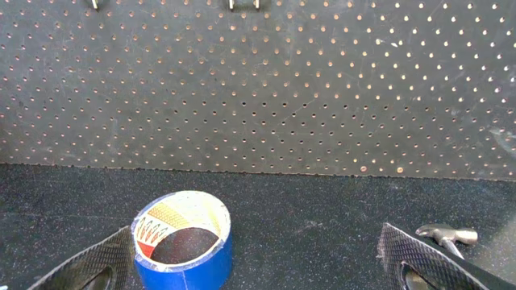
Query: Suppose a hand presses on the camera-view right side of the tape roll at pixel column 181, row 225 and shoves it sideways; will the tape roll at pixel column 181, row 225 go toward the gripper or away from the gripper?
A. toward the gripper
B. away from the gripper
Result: B.
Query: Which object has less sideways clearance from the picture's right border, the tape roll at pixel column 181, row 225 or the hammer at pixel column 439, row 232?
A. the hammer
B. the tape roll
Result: A.
